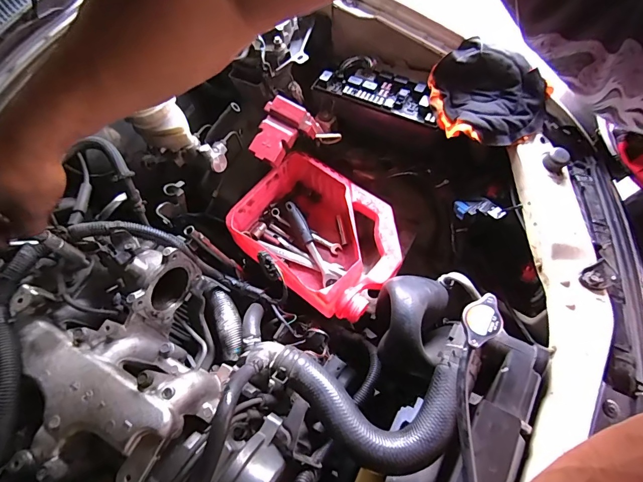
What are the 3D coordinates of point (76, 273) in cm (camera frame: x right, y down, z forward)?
(-30.7, 4.1, 47.3)

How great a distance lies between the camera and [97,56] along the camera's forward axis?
0.982 ft

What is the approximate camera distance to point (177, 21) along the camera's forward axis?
0.952ft

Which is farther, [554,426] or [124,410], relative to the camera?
[554,426]

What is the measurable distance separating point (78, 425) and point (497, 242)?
0.624 m

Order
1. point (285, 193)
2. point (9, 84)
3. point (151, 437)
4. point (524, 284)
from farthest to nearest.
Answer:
point (285, 193) → point (524, 284) → point (9, 84) → point (151, 437)

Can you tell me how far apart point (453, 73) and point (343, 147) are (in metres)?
0.209

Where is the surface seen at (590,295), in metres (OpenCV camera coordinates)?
(0.344, 0.070, 0.483)

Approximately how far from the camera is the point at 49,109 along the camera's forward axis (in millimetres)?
314

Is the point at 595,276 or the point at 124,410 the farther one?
the point at 595,276

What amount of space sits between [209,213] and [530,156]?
0.578m

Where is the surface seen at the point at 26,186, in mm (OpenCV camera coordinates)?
(-263, -49, 337)

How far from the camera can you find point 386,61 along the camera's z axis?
2.237 ft

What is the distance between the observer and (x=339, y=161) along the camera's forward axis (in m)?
0.693

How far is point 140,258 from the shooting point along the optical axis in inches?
18.29

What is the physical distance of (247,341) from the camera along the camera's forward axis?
0.529 m

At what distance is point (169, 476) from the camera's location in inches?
16.24

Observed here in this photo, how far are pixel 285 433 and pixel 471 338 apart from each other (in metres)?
0.229

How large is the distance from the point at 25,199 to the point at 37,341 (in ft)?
0.589

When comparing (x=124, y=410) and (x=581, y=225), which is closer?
(x=124, y=410)

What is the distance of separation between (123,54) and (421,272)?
1.935 feet

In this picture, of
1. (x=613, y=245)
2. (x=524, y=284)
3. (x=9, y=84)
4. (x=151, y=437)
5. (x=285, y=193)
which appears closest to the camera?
(x=151, y=437)

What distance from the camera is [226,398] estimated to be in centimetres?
39.2
